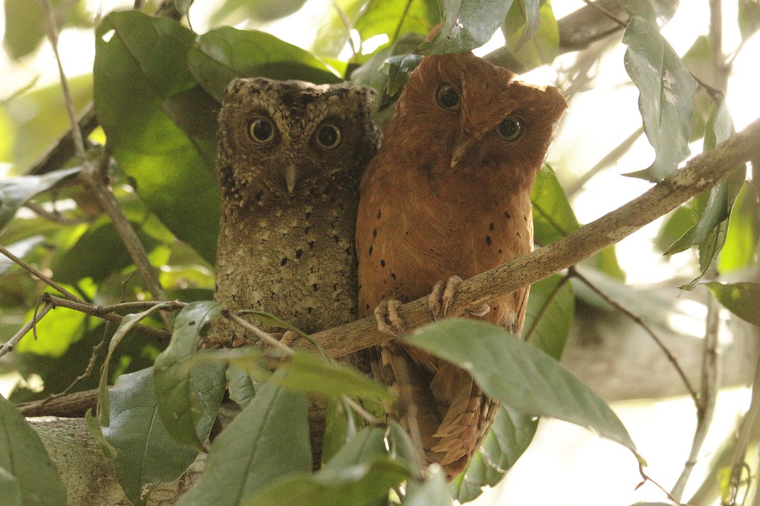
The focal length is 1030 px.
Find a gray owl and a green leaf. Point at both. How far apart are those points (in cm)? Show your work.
Gray owl: at (290, 202), depth ≈ 42.2 cm
Green leaf: at (159, 122), depth ≈ 44.4 cm
Offset across the image ≈ 6.9 cm
Depth offset = 44.4 - 42.2 = 2.2 cm
Total distance = √(offset across the image² + depth offset²) = √(6.9² + 2.2²) = 7.2 cm
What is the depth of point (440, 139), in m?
0.398
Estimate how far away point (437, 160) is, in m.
0.399
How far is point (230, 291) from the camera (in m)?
0.419
